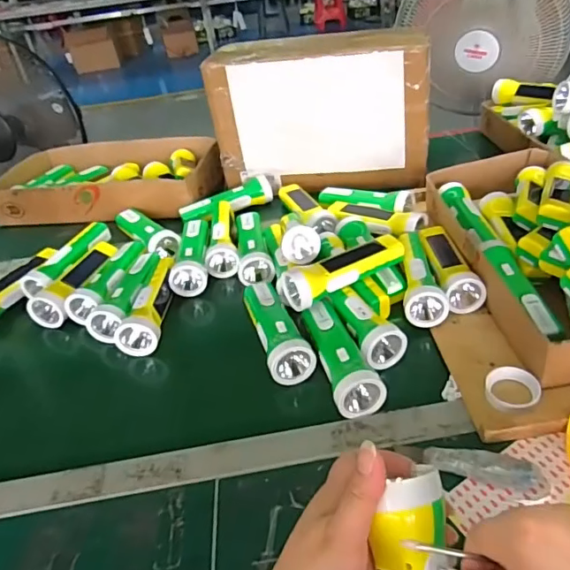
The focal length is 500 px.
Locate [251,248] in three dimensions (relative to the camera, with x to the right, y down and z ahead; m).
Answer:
(-0.050, -0.057, 0.771)

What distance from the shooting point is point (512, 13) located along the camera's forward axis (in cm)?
110.6

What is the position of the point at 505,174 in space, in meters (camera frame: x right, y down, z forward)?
(0.370, -0.185, 0.805)

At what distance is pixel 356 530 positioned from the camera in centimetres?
27.9

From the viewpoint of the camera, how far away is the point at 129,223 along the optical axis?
36.05 inches

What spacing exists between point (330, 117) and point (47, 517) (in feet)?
2.34

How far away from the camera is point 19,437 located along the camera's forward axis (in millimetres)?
888

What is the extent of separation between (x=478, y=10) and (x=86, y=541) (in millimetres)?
1287

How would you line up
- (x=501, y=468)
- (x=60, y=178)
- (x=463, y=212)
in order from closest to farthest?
(x=501, y=468), (x=463, y=212), (x=60, y=178)

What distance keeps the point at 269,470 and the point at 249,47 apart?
724 mm

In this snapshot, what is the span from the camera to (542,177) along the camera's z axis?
0.75 m

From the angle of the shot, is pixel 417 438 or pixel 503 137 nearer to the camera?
pixel 417 438

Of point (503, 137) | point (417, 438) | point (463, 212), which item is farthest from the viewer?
point (503, 137)

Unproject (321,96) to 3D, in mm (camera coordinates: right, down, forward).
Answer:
(65, -335, 868)

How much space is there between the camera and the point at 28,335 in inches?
32.58

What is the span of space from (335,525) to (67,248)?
703 mm

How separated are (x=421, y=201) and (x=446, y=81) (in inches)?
24.04

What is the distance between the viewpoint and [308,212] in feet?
2.70

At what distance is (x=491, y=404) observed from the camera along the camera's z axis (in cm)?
51.7

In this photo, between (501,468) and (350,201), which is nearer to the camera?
(501,468)

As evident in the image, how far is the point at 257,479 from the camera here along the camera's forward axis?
50.3cm

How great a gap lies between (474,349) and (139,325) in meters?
0.43

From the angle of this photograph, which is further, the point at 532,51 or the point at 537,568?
the point at 532,51
